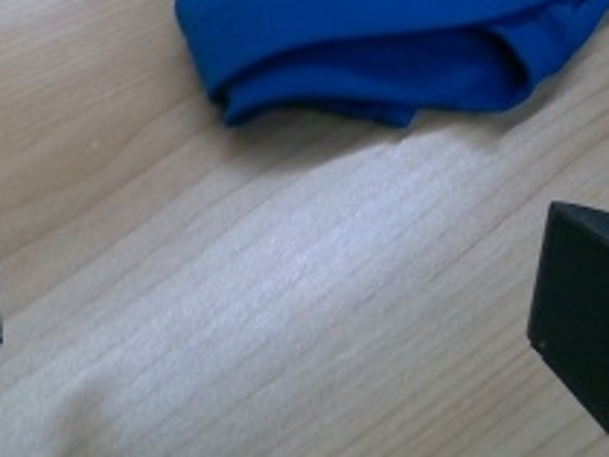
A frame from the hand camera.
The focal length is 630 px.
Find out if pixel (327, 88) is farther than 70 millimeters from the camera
Yes
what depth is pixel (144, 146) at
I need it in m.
0.16 meters
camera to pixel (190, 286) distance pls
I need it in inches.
6 inches
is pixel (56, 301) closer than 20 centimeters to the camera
Yes
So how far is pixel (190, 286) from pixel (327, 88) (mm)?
57 millimeters
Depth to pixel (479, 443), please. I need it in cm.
14 centimeters
